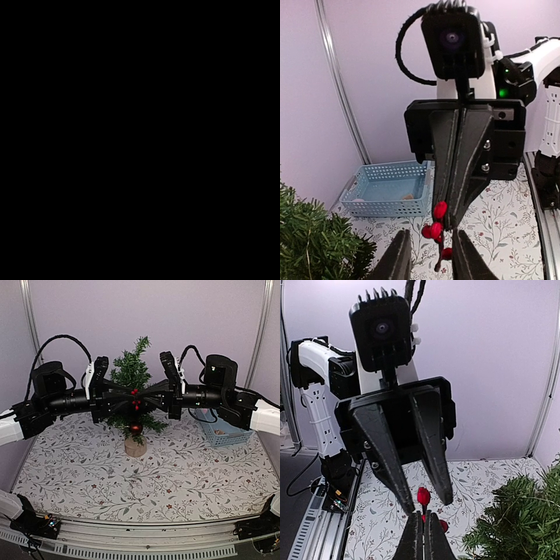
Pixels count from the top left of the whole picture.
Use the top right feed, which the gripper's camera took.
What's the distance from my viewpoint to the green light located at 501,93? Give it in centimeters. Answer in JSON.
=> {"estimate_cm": 23.8}
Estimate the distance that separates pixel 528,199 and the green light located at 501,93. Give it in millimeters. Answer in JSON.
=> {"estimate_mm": 448}
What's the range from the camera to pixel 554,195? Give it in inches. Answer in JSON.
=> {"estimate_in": 19.6}
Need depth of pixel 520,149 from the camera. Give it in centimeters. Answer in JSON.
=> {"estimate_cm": 15.0}
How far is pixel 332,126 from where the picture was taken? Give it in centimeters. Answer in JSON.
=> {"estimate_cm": 78.4}
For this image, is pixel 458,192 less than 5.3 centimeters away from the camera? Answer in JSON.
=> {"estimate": false}
